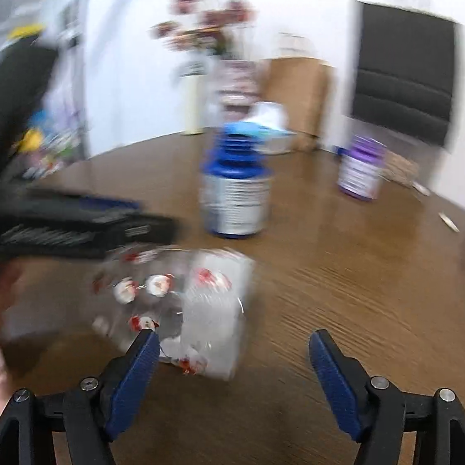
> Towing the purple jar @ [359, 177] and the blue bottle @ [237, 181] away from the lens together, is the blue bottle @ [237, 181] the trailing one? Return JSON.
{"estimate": "yes"}
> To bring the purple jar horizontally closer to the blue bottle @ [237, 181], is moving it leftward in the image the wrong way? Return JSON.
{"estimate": "no"}
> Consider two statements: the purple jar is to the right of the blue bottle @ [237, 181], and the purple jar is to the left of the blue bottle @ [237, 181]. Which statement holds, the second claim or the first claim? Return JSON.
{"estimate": "the first claim"}
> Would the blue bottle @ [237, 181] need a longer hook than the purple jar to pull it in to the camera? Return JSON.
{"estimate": "no"}
